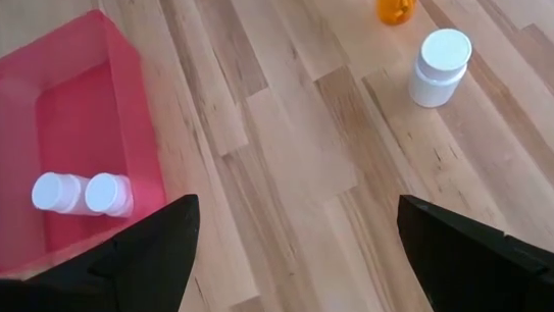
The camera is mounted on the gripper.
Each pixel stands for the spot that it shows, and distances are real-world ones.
The distance of the spot at 309,254 from the spot at 320,183 is about 6.7cm.
From where the picture was taken, the spot at 174,70 is about 40.0cm away.
Of the spot at 8,200 and the spot at 399,261, nearest the camera position is the spot at 399,261.
When the spot at 92,81 and the spot at 320,183 are compared by camera distance, the farther is the spot at 92,81.
From the viewpoint of this photo, the spot at 290,101 is 35.0cm away.
